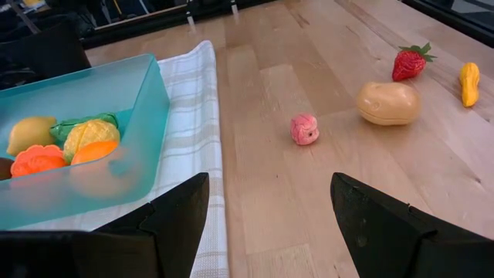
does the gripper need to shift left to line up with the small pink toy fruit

No.

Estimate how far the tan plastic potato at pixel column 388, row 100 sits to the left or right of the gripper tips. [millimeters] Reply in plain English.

It's 115mm to the right.

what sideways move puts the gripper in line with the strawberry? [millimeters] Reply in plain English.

Roughly 170mm to the right.

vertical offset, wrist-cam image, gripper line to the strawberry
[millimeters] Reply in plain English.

You need 50mm up.

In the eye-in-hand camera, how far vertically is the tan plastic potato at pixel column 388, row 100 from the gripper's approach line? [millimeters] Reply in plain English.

14mm up.

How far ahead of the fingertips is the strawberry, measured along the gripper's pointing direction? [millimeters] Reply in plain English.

About 193mm.

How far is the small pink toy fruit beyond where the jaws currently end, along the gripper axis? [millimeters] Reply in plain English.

Approximately 133mm.

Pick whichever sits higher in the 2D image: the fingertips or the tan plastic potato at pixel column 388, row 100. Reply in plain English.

The tan plastic potato at pixel column 388, row 100 is higher in the 2D image.

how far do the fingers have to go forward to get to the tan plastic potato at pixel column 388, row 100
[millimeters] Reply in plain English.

128mm ahead.

